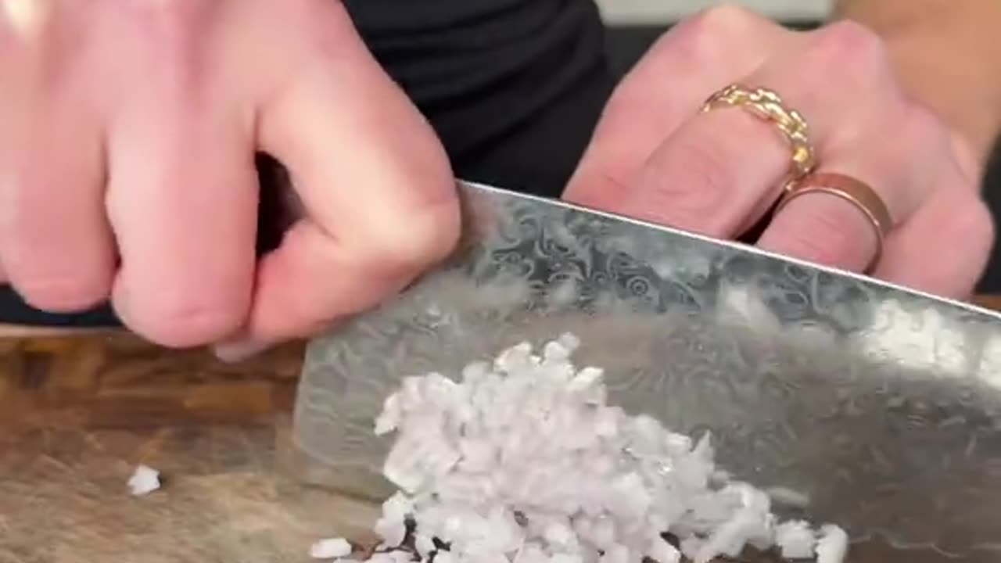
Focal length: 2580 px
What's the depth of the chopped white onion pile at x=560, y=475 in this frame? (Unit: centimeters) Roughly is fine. 49 centimeters
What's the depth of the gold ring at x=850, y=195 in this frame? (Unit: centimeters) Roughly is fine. 49 centimeters
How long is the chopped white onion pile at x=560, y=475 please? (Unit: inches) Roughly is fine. 4 inches
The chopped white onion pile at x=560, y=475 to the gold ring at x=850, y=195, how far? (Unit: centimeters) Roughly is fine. 8 centimeters
